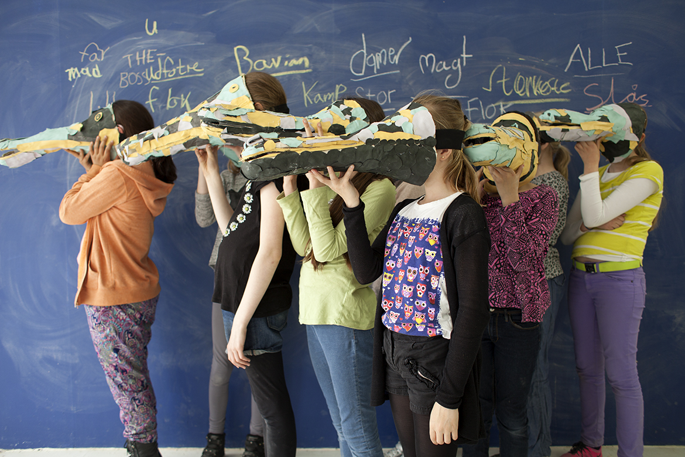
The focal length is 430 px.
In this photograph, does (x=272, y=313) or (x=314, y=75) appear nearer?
(x=272, y=313)

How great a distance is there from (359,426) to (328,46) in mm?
1588

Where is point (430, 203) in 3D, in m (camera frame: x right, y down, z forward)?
(0.22, -0.06, 1.08)

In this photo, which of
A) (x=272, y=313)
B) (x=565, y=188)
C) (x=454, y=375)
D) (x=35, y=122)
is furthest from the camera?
(x=35, y=122)

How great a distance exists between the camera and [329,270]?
49.8 inches

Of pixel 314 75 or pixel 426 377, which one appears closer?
pixel 426 377

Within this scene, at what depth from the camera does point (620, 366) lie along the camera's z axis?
1.65 metres

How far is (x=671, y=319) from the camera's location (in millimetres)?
1940

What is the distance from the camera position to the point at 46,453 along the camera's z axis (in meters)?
2.03

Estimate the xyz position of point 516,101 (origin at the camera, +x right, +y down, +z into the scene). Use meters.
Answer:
(0.79, -0.58, 1.95)

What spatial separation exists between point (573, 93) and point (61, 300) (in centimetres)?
259

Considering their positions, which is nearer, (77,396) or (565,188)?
(565,188)

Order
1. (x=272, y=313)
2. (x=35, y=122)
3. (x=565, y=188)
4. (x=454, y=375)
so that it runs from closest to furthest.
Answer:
1. (x=454, y=375)
2. (x=272, y=313)
3. (x=565, y=188)
4. (x=35, y=122)

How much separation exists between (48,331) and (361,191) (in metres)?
1.79

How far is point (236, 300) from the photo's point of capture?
1372mm

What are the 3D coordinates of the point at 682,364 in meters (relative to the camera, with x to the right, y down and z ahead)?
(1.55, 0.62, 1.94)

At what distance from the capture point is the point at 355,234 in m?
1.10

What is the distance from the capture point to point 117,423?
2.06m

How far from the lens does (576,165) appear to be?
1942mm

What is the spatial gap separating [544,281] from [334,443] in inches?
50.4

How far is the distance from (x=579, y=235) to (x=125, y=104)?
1889mm

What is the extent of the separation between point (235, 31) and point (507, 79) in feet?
4.18

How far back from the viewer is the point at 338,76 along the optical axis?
6.46 feet
